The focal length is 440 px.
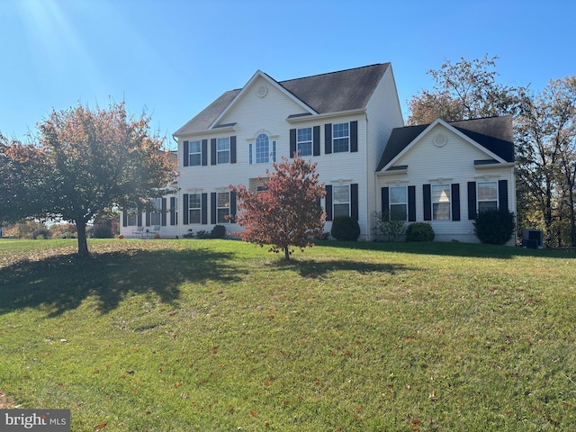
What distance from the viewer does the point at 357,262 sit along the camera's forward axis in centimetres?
1138

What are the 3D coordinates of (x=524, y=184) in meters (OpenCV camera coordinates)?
(15.84, -2.14, 29.48)

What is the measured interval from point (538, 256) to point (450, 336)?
381 inches

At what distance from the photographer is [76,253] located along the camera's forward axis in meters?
15.7

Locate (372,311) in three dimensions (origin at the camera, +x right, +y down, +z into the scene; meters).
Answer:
(1.34, 1.53, 7.00)

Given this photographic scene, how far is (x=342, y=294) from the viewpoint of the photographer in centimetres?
793

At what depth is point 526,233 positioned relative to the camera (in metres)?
18.9

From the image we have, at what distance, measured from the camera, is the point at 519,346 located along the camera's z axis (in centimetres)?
550

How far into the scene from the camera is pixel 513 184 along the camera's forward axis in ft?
59.9

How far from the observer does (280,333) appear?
21.9ft

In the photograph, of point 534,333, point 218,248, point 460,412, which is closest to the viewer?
point 460,412

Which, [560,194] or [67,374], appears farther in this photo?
[560,194]

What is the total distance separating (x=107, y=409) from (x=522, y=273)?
26.2ft

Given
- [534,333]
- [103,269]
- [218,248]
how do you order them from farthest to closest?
1. [218,248]
2. [103,269]
3. [534,333]

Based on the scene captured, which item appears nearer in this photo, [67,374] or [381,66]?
[67,374]

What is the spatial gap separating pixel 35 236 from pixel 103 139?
26058mm

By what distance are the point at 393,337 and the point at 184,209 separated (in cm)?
1984

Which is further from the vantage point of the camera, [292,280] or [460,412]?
[292,280]

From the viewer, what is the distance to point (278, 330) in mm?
6762

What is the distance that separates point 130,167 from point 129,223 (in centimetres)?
1421

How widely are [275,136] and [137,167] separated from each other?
9.16 metres

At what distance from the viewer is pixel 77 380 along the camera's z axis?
591cm

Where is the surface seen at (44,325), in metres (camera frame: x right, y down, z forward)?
(-4.79, 2.15, 8.64)
